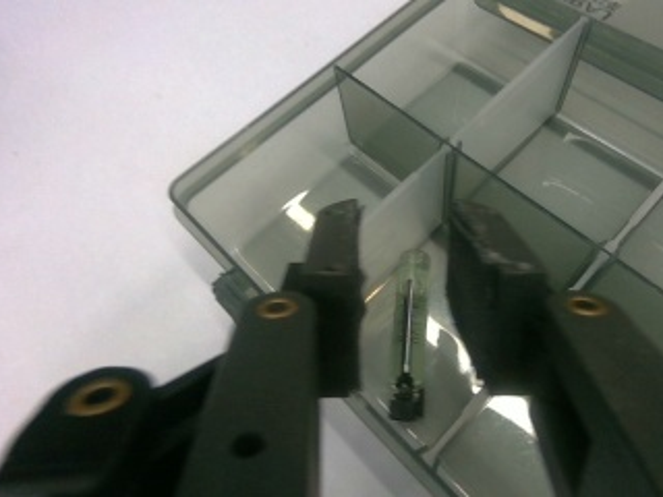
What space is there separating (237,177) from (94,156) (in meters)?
0.095

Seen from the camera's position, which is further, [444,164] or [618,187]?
[618,187]

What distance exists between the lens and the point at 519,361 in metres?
0.077

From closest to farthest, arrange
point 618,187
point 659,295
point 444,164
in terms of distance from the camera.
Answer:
point 659,295 < point 444,164 < point 618,187

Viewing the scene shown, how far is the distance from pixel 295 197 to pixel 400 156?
0.143 ft

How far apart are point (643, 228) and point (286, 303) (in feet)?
0.426

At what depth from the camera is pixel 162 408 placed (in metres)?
0.066

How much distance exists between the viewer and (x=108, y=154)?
7.84 inches

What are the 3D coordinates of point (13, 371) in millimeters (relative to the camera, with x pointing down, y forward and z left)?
(42, 162, 107)

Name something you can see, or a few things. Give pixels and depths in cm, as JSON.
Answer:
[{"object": "divider", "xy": [405, 214], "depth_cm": 12.6}]

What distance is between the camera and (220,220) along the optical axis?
148 millimetres

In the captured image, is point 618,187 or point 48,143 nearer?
point 618,187

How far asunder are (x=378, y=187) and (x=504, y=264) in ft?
0.310

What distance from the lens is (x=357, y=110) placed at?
148 millimetres

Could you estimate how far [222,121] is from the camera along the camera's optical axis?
19.6 centimetres

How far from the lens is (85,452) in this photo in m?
0.053

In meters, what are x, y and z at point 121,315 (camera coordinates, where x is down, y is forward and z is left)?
(0.023, 0.163, 0.072)

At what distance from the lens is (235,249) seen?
164 mm
